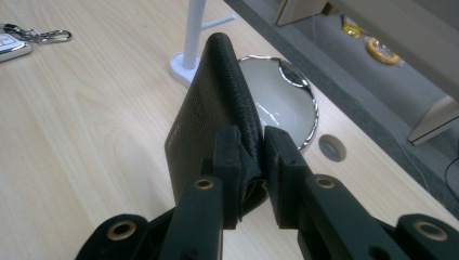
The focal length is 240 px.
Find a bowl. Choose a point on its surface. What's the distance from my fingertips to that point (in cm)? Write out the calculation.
Where the fingertips would meet: pixel (247, 143), depth ≈ 11.2 cm
Bowl: pixel (289, 103), depth ≈ 27.8 cm
Forward = object depth - fingertip depth = 27.8 - 11.2 = 16.6 cm
Right of the fingertips ≈ 6.3 cm
Down from the fingertips ≈ -3.8 cm
Distance = √(forward² + right² + down²) = √(16.6² + 6.3² + (-3.8)²) = 18.2 cm
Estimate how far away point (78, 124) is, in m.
0.286
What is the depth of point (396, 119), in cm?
156.1
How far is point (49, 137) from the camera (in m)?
0.269
